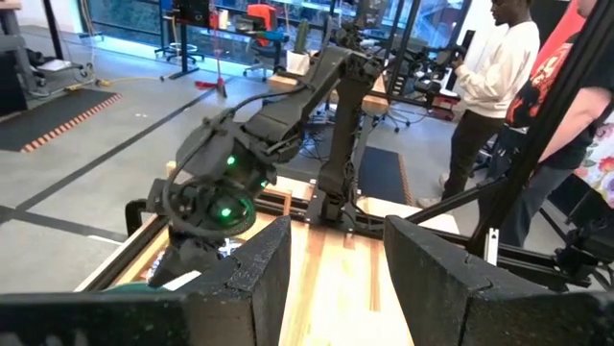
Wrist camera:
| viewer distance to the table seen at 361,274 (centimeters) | 67.7 |
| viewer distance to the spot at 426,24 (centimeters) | 449.1 |
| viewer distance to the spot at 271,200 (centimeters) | 83.2 |
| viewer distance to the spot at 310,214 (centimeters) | 78.9 |
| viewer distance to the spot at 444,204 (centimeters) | 71.6 |
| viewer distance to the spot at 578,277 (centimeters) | 73.6 |
